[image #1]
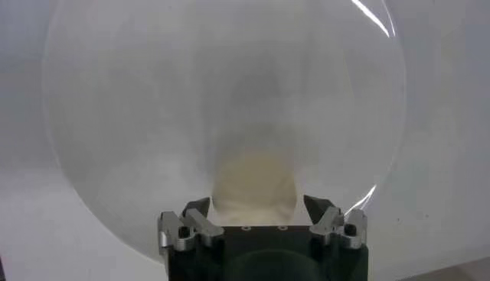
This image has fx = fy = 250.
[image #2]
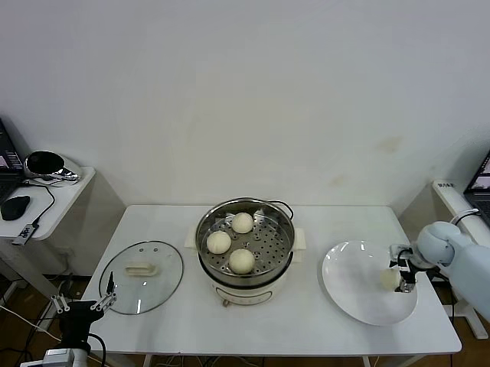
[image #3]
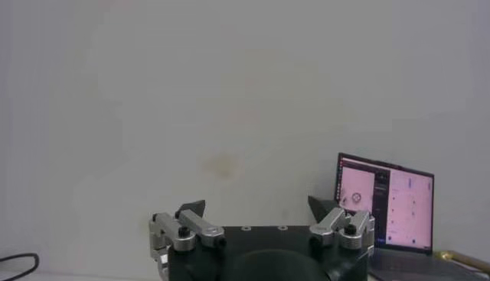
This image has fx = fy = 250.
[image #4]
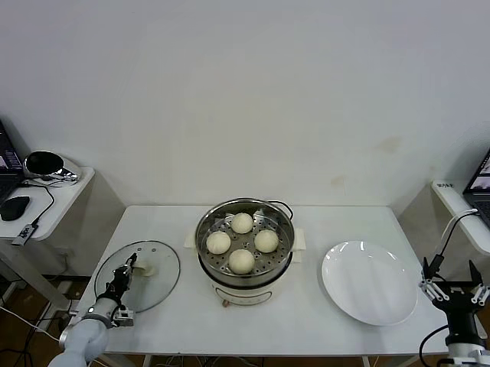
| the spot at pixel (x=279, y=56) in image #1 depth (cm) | 23.6 |
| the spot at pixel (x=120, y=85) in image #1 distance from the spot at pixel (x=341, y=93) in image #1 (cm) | 20.4 |
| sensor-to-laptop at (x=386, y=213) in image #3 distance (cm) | 73.4 |
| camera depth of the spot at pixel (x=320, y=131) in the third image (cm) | 78.9 |
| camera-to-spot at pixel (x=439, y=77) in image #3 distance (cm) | 92.7 |
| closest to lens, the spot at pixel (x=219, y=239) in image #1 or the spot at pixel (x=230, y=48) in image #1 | spot at pixel (x=219, y=239) in image #1 |
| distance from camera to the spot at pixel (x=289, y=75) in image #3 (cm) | 76.8 |
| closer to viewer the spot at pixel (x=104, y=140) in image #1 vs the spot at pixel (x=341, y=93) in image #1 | spot at pixel (x=104, y=140) in image #1 |
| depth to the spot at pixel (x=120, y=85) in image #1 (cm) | 20.9 |
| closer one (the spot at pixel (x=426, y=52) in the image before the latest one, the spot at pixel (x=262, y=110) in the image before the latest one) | spot at pixel (x=262, y=110) in the image before the latest one |
